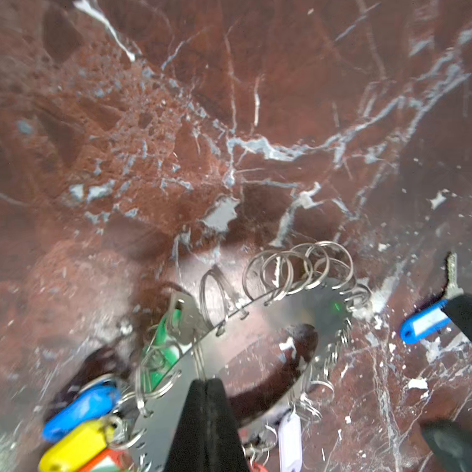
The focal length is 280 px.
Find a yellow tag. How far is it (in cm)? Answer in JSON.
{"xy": [81, 445], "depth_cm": 15.5}
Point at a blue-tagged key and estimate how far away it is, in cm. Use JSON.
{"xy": [95, 403], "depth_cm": 15.1}
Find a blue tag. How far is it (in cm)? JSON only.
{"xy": [429, 320], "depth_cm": 22.1}
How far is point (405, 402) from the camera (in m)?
0.251
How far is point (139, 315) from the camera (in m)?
0.154
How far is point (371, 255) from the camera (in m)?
0.190
